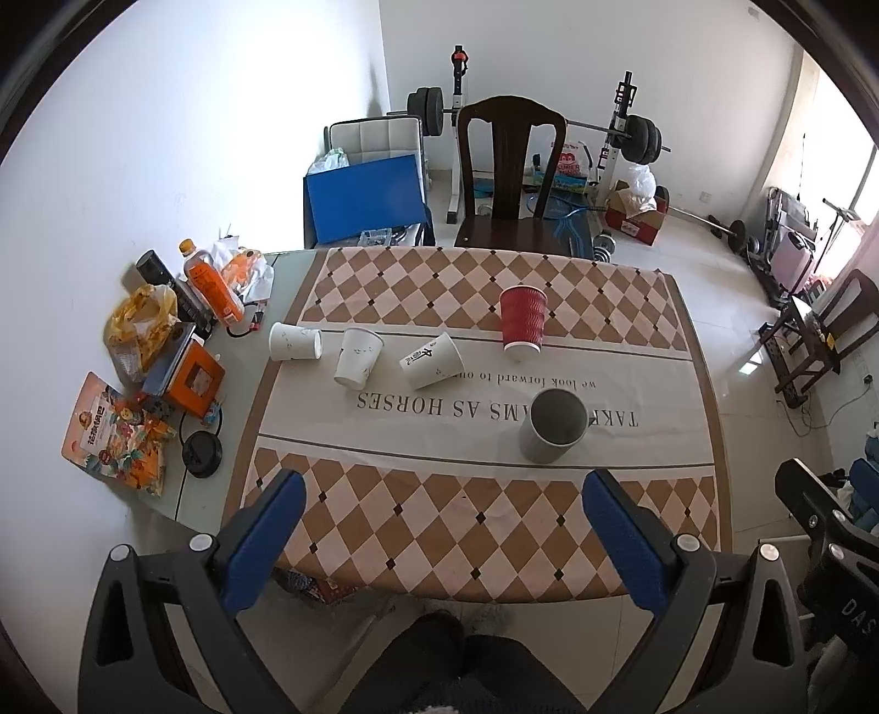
Pulling the orange bottle at (212, 283) toward the side edge of the photo it's closest to: right or left? Left.
To slide the orange bottle at (212, 283) horizontally in the image until it touches the red ribbed paper cup, which way does the orange bottle at (212, 283) move, right or left? Right.
Wedging a spacer between the red ribbed paper cup and the black disc, should it be placed just left or right of the red ribbed paper cup in the image? Left.
If the image were rotated by 180 degrees, would the black disc lie to the right or left of the grey mug? Right.
